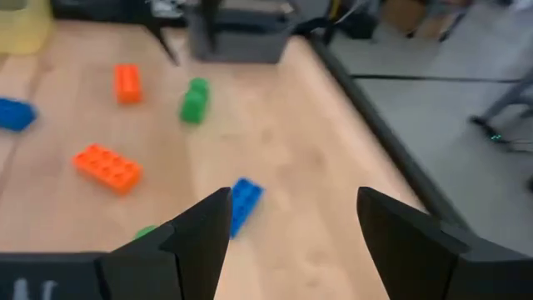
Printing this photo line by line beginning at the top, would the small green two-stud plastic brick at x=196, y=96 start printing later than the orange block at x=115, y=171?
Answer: no
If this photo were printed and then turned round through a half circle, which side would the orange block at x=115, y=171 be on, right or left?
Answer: right
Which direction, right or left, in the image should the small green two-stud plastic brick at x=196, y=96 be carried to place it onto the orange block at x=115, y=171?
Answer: left
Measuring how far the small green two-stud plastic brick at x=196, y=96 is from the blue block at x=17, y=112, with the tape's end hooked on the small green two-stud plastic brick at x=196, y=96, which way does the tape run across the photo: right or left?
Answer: left
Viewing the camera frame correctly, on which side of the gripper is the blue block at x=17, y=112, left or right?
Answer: left
